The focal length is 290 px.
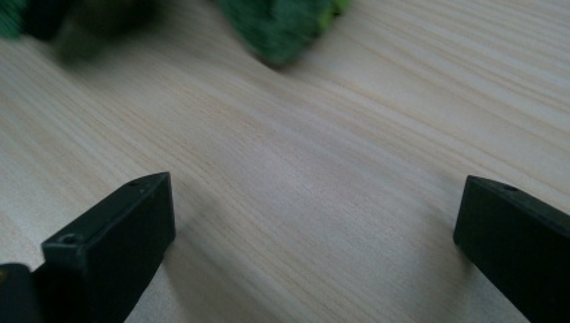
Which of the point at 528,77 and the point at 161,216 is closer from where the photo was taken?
the point at 161,216

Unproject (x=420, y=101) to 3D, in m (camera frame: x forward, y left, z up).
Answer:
(0.123, -0.057, 0.025)

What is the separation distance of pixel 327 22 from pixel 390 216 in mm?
88

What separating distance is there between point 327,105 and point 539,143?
84 mm

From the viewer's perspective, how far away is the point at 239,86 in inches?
4.97

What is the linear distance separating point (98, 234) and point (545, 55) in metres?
0.186

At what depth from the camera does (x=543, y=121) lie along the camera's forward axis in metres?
0.118

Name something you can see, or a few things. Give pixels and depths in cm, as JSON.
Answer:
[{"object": "cloth", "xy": [278, 22], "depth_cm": 11.8}]

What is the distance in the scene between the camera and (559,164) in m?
0.109

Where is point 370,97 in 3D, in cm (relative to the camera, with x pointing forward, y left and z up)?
(12.4, -3.6, 2.7)

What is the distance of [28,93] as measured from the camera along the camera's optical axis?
12.5 centimetres

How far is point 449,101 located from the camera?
4.84 inches

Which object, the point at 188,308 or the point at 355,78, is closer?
the point at 188,308

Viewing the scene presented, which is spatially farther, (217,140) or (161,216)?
(217,140)

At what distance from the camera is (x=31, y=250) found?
94mm

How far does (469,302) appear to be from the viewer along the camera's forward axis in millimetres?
88

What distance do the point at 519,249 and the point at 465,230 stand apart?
15mm

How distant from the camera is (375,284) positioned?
9.1 centimetres
